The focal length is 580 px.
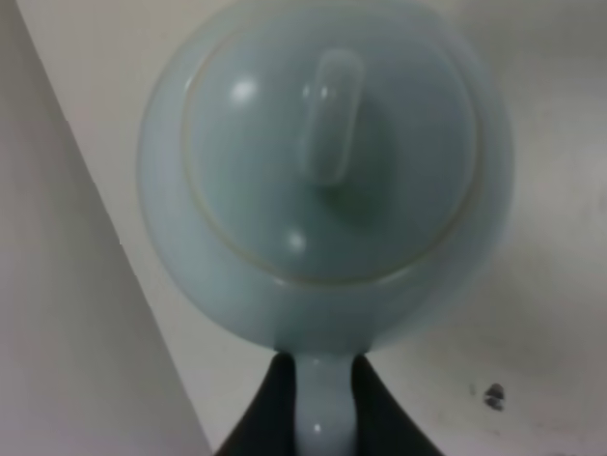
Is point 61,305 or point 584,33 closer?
point 584,33

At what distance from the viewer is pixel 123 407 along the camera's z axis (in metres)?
0.363

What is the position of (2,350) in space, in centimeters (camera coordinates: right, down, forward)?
(-16.3, 6.6, 32.2)

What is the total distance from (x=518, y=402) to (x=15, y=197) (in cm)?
28.0

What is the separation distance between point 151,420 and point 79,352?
0.066 metres

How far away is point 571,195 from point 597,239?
0.057 feet

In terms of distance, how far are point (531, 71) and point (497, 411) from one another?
0.469 feet

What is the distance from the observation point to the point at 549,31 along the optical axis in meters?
0.196

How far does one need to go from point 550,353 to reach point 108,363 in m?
0.252

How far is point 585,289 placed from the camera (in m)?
0.211

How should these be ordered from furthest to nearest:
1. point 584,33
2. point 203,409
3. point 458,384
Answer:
point 203,409 > point 458,384 > point 584,33

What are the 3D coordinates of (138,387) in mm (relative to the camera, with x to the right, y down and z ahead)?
(-103, 100, 368)

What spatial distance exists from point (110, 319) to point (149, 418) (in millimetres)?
69

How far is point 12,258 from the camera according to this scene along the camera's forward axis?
32.9 centimetres

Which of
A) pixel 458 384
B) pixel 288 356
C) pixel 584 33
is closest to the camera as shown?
pixel 288 356

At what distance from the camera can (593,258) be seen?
207 mm

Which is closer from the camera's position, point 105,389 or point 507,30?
point 507,30

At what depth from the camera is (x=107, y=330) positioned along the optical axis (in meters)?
0.358

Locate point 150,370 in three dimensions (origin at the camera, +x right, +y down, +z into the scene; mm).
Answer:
(-97, 90, 373)

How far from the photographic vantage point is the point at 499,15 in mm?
205

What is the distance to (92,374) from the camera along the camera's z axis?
351mm

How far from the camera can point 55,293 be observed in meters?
0.341

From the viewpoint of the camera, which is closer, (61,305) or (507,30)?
(507,30)
